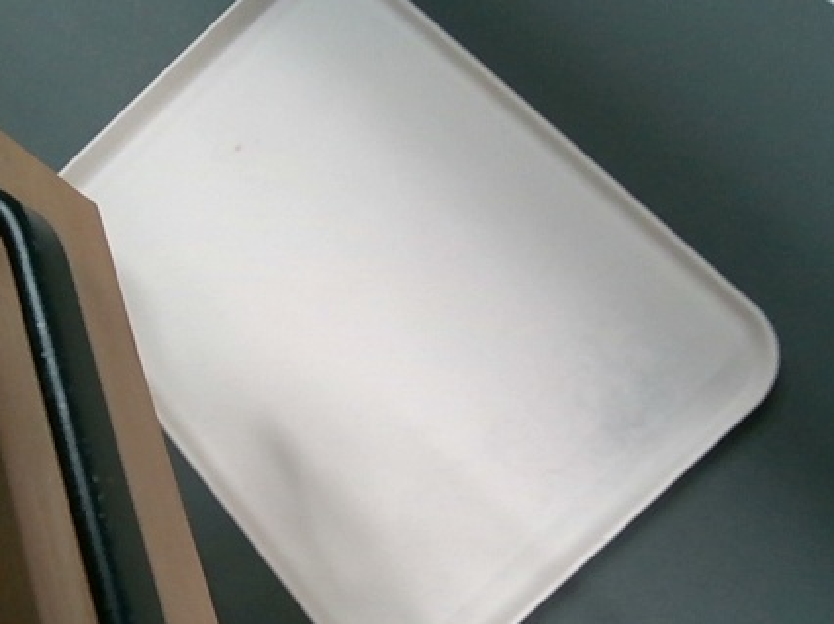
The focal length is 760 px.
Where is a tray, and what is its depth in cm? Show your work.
Location: (433, 353)
Edge pixels: (204, 476), (564, 139)
Size in pixels = √((564 - 204)² + (476 - 139)²) = 493 px
Real size ≈ 27.2 cm
Depth = focal length · real size / size in pixels = 760 · 27.2 / 493 = 41.9 cm
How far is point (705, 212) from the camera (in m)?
0.393
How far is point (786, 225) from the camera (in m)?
0.383
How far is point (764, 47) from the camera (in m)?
0.401
